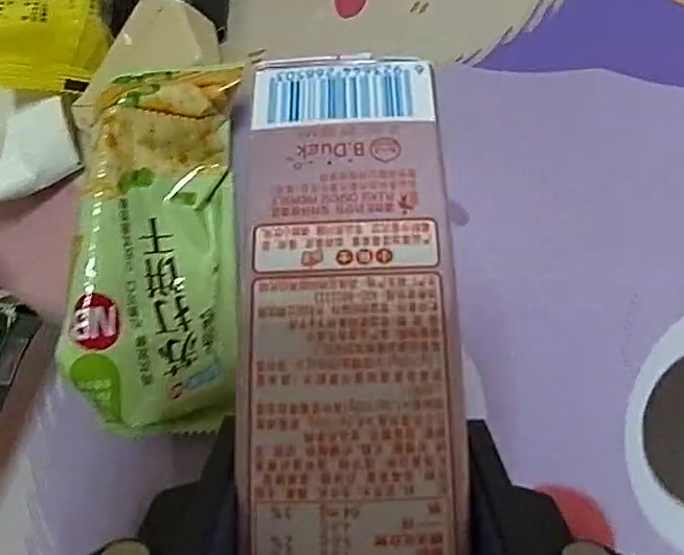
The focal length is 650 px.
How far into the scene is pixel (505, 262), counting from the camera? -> 16.4 cm, roughly.
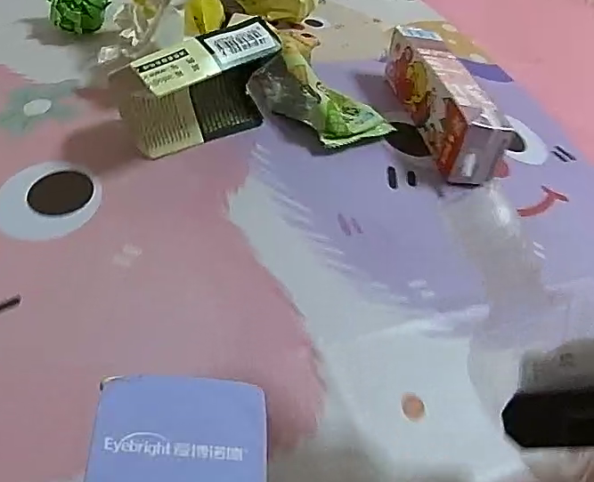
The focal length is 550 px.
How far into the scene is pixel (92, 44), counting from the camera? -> 43.9 cm, roughly.
